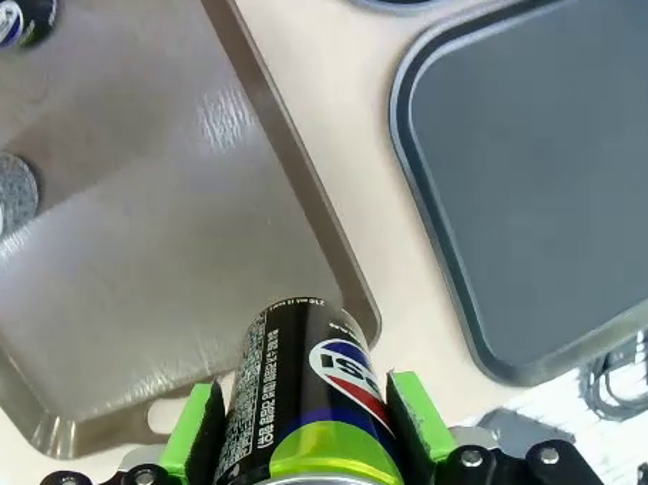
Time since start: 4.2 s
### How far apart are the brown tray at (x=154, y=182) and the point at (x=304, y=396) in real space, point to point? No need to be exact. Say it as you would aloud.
two hundred nineteen millimetres

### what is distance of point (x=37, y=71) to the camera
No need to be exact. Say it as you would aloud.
two hundred seventy-one millimetres

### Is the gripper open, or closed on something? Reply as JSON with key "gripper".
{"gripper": "closed"}

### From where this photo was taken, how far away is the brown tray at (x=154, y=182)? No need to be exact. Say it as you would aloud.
three hundred one millimetres

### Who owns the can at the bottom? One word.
Unknown

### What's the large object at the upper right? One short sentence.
It is a dark grey tray with rounded corners.

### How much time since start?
4.2 seconds

